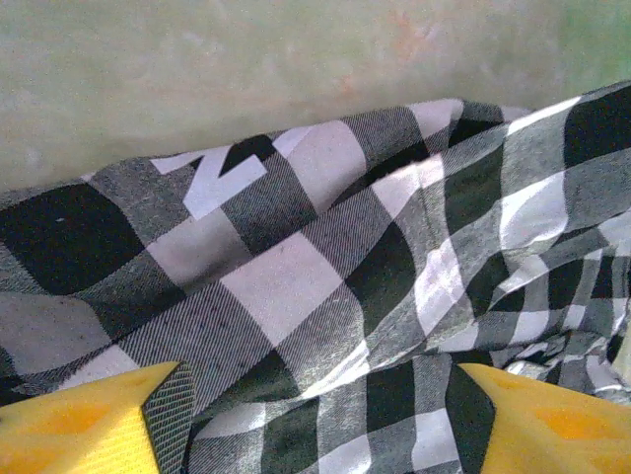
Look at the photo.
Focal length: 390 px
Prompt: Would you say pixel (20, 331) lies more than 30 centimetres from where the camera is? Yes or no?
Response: no

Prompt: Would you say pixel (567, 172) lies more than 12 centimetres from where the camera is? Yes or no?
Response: yes

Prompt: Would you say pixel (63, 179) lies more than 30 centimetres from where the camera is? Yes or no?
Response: no

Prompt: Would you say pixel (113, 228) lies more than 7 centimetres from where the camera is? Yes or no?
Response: yes

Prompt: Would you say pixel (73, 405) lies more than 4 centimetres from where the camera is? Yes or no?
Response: yes

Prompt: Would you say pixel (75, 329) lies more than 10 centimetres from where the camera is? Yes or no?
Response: yes

